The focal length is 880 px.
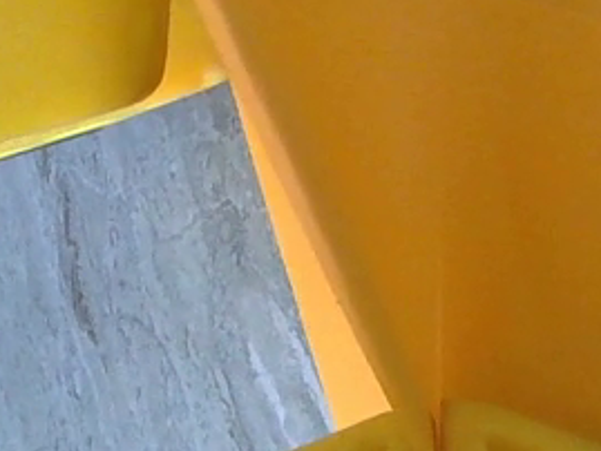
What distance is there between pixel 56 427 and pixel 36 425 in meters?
0.01

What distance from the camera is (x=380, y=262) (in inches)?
4.09

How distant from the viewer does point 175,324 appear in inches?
6.25

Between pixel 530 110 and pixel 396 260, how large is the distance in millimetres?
24

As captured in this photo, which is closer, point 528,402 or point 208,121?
point 528,402

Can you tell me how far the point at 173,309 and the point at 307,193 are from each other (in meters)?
0.06

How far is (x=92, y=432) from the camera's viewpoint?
190mm

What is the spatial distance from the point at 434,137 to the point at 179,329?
7.3 centimetres

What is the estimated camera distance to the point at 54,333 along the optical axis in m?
0.20

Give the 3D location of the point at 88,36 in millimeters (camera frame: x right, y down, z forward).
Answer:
(-19, -18, 82)

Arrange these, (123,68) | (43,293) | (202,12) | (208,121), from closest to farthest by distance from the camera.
(123,68) → (202,12) → (208,121) → (43,293)

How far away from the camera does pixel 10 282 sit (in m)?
0.23

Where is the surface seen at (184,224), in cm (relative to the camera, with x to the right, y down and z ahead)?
(-1.9, -0.1, 15.3)

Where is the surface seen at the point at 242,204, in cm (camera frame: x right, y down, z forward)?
(-0.9, -0.4, 13.8)

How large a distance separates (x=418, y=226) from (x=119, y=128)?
0.09 m

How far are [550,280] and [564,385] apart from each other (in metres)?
0.01

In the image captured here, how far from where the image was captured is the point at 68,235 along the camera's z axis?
195mm

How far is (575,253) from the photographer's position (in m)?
0.09

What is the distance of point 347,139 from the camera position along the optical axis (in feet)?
0.35

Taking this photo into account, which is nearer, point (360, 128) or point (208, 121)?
point (360, 128)

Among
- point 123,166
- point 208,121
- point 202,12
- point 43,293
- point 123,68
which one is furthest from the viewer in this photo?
point 43,293

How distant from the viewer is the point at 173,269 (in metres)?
0.16
